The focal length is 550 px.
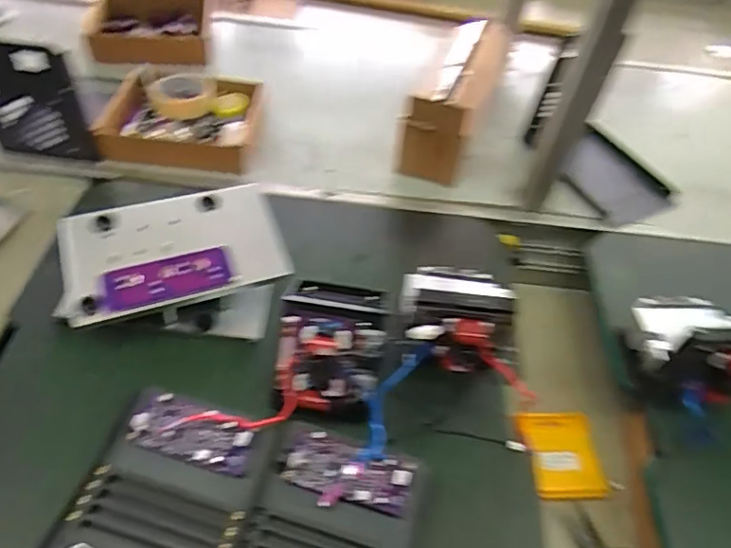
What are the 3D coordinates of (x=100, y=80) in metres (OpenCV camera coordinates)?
(-0.477, -0.349, 0.980)

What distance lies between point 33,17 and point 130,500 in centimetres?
110.5

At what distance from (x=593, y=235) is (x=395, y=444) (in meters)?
0.475

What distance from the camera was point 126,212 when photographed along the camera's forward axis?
659mm

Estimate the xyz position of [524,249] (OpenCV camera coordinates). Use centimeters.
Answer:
(23.8, -3.8, 82.9)

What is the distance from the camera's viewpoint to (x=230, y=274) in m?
0.619

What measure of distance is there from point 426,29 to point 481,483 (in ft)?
3.986

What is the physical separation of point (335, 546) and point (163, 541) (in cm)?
14.8

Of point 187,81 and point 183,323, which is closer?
point 183,323

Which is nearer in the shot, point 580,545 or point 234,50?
point 580,545

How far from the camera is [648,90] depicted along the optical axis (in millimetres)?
1088

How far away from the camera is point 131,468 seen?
52.3 centimetres

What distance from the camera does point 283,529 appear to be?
505mm

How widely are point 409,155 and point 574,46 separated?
0.291 metres

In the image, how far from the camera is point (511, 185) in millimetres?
833

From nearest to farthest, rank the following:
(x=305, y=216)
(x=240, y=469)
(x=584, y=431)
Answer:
(x=240, y=469)
(x=584, y=431)
(x=305, y=216)

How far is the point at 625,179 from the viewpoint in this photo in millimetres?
913

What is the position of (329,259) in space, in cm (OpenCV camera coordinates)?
(-4.6, -1.9, 70.7)

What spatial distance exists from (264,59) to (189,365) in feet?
2.688

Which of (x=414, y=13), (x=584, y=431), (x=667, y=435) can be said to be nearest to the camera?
(x=667, y=435)

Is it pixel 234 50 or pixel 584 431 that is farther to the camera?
pixel 234 50

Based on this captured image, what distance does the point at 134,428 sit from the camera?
1.739 ft

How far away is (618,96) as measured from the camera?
1.051 m
